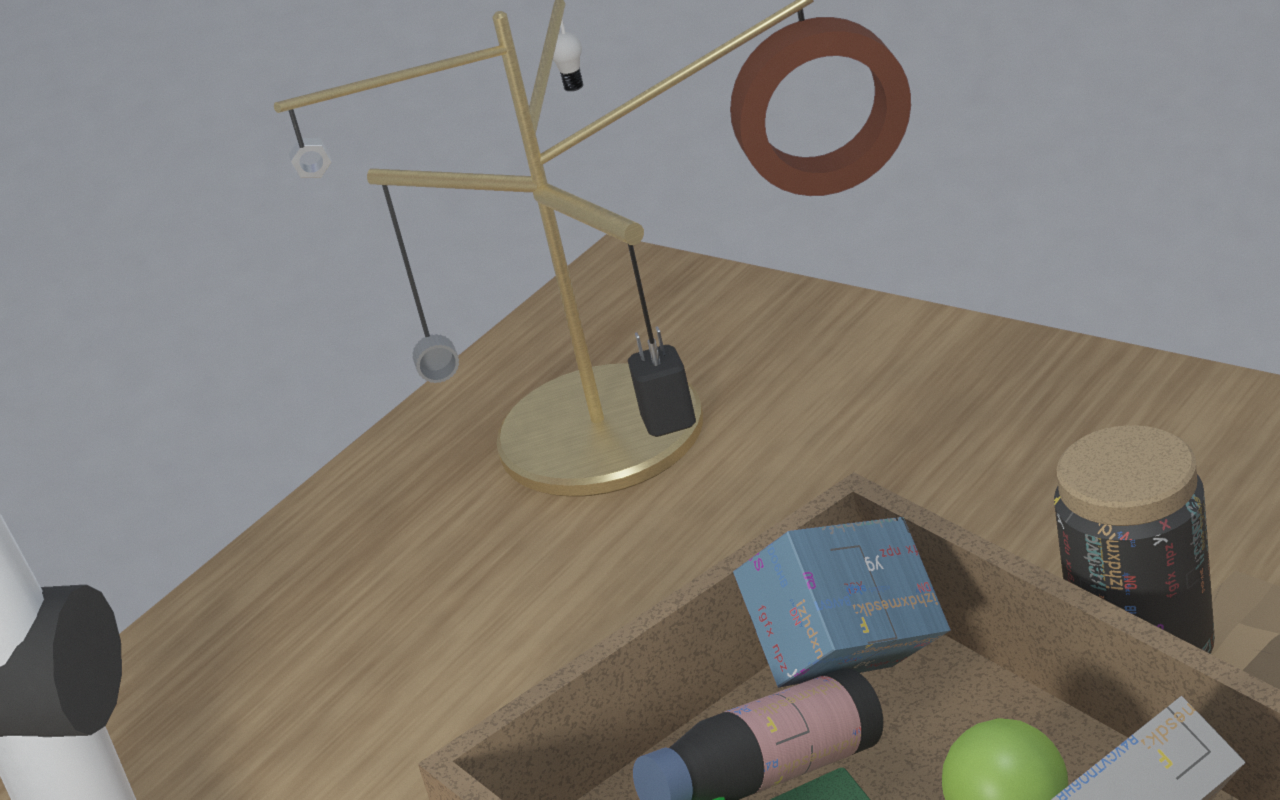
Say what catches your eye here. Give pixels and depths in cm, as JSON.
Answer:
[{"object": "jar", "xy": [1138, 528], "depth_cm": 114.9}, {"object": "bottle", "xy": [765, 741], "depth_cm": 111.8}]

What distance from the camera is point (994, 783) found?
108.7cm

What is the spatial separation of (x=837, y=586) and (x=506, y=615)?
275 mm

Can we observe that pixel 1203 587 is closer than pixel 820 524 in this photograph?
Yes

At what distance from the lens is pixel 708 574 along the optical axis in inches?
48.63

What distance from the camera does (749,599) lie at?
1179 mm

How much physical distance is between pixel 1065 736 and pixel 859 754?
10.6 cm

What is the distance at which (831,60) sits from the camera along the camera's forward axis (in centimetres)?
327.5

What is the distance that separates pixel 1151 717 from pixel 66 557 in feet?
5.58

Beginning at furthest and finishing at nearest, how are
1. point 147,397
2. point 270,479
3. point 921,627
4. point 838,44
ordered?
point 147,397, point 270,479, point 838,44, point 921,627

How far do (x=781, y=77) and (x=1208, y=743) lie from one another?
0.51 meters

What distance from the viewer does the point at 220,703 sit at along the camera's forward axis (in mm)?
1346

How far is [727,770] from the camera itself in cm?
110.6

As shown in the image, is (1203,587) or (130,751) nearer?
(1203,587)

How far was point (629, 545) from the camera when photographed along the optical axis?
1398 mm

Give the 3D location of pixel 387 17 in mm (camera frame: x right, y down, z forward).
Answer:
(-403, -611, 3711)

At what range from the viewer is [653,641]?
47.72 inches

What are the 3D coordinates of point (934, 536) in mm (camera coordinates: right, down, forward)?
(156, 72, 1229)
